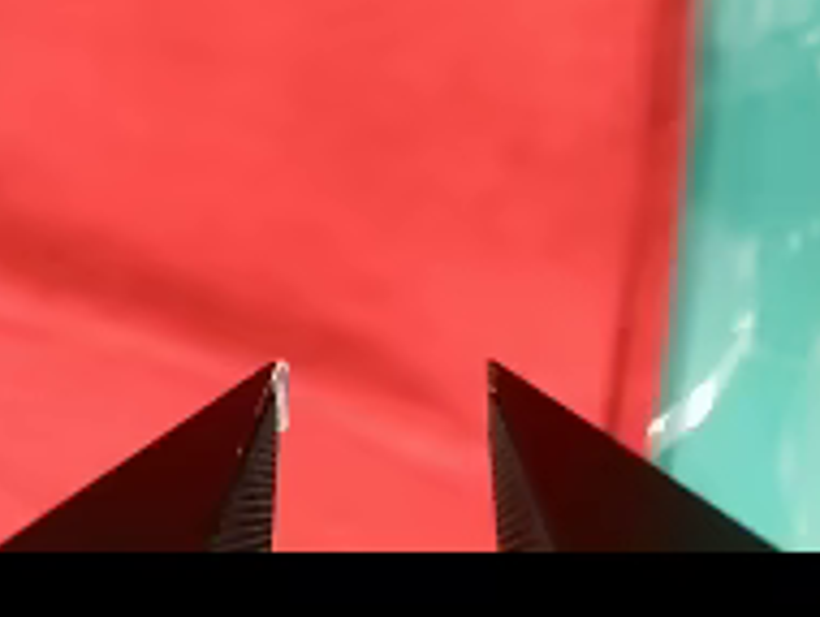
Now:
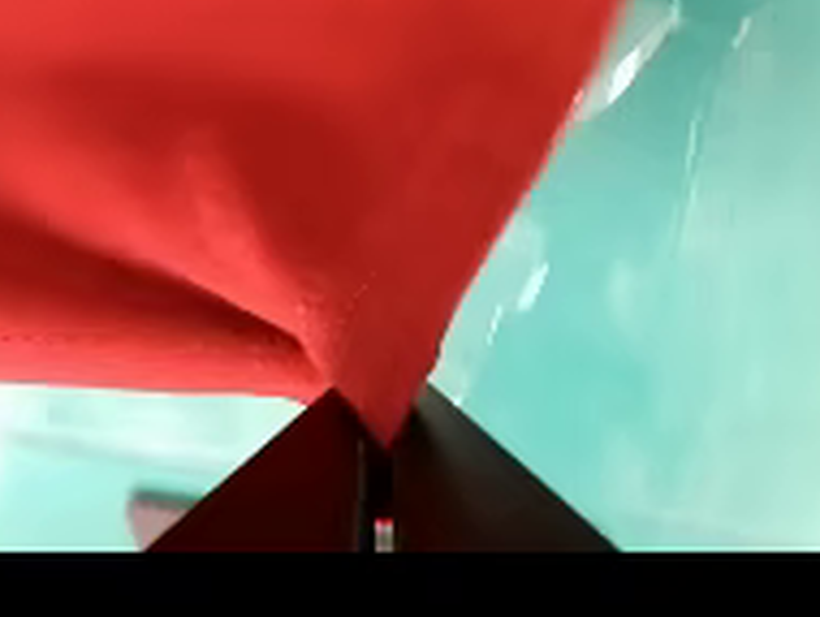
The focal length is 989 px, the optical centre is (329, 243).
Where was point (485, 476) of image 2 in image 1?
on the gripper
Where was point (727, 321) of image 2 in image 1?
out of view
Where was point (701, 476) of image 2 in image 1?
out of view
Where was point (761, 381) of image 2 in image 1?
out of view
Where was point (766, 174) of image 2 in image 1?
out of view
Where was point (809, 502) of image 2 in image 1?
out of view
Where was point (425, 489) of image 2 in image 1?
on the gripper
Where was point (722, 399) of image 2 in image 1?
out of view
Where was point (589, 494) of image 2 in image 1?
out of view
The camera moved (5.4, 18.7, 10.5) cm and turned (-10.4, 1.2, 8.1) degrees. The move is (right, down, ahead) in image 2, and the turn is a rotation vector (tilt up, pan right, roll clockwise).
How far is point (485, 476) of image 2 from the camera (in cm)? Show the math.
In image 1: it moves with the camera, so can't triangulate
Estimated depth: about 12.2 cm
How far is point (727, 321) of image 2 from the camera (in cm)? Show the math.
In image 1: out of view, so can't triangulate
Estimated depth: about 25.8 cm
